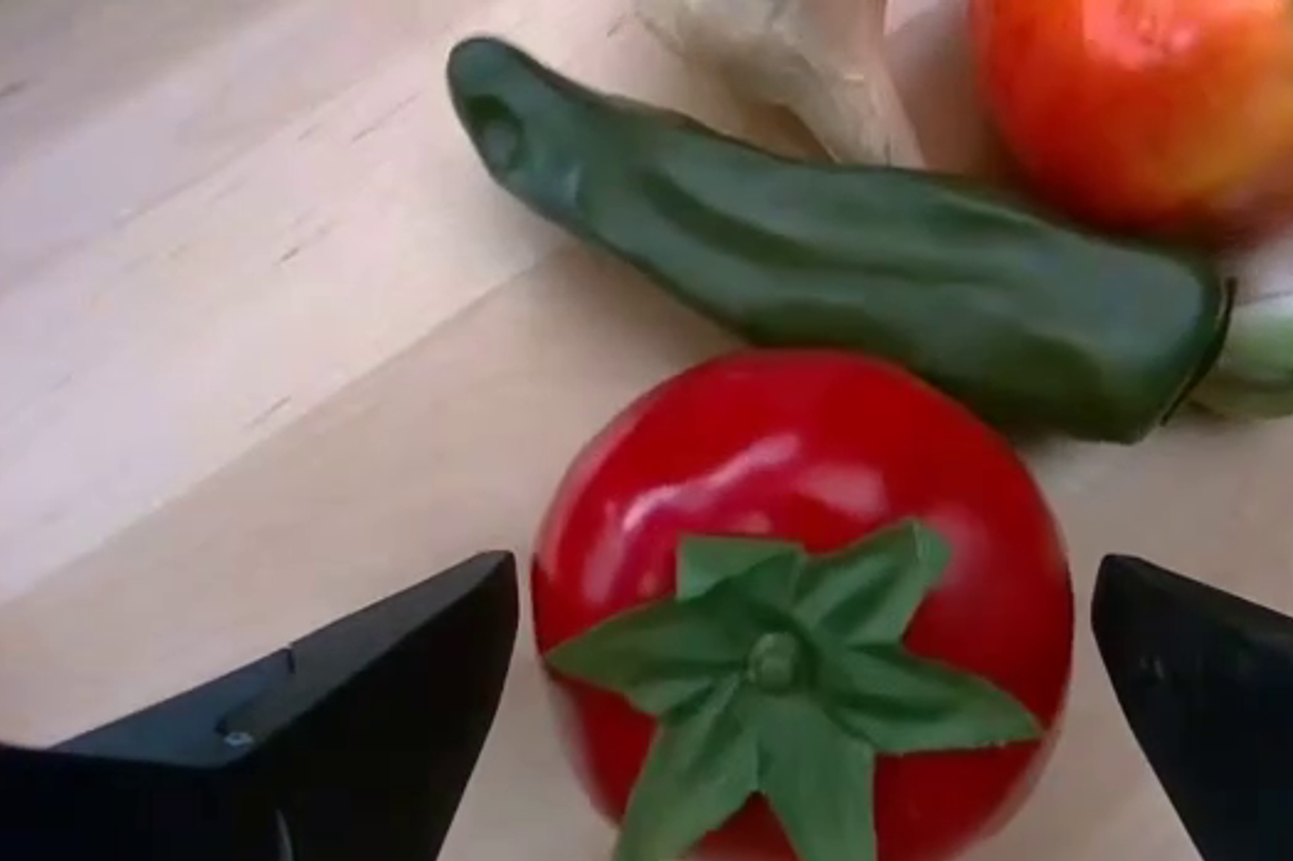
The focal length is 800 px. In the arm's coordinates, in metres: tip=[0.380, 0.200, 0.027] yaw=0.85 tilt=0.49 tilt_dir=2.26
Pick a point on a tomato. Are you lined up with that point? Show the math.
Tomato: at (798, 600)
Spot straight below the gripper: (787, 592)
Gap right in the image ≈ -0.003 m
Gap up in the image ≈ 0.001 m
Image right, in the arm's axes = (cos(yaw), sin(yaw)) = (cos(0.85), sin(0.85)) = (0.660, 0.751)
Image up, in the arm's axes = (-sin(yaw), cos(yaw)) = (-0.751, 0.660)
Move = gap right · image right + gap up · image up = -0.003 · (0.660, 0.751) + 0.001 · (-0.751, 0.660) = (-0.003, -0.002) m
Target = tip + move = (0.380, 0.200) + (-0.003, -0.002) = (0.377, 0.198) m
Length of the move = √((-0.003)² + (-0.002)²) = 0.004 m
Lined up (within 0.02 m)? 0.004 < 0.02, so yes
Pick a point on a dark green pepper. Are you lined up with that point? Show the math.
Dark green pepper: at (842, 247)
Spot straight below the gripper: (787, 592)
Gap right in the image ≈ 0.009 m
Gap up in the image ≈ 0.049 m
Image right, in the arm's axes = (cos(yaw), sin(yaw)) = (cos(0.85), sin(0.85)) = (0.660, 0.751)
Image up, in the arm's axes = (-sin(yaw), cos(yaw)) = (-0.751, 0.660)
Move = gap right · image right + gap up · image up = 0.009 · (0.660, 0.751) + 0.049 · (-0.751, 0.660) = (-0.031, 0.039) m
Target = tip + move = (0.380, 0.200) + (-0.031, 0.039) = (0.349, 0.239) m
Length of the move = √((-0.031)² + 0.039²) = 0.050 m
Lined up (within 0.02 m)? 0.050 ≥ 0.02, so no
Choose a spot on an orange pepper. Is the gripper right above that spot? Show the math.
Orange pepper: at (1188, 99)
Spot straight below the gripper: (787, 592)
Gap right in the image ≈ 0.052 m
Gap up in the image ≈ 0.064 m
Image right, in the arm's axes = (cos(yaw), sin(yaw)) = (cos(0.85), sin(0.85)) = (0.660, 0.751)
Image up, in the arm's axes = (-sin(yaw), cos(yaw)) = (-0.751, 0.660)
Move = gap right · image right + gap up · image up = 0.052 · (0.660, 0.751) + 0.064 · (-0.751, 0.660) = (-0.014, 0.081) m
Target = tip + move = (0.380, 0.200) + (-0.014, 0.081) = (0.366, 0.281) m
Length of the move = √((-0.014)² + 0.081²) = 0.082 m
Lined up (within 0.02 m)? 0.082 ≥ 0.02, so no
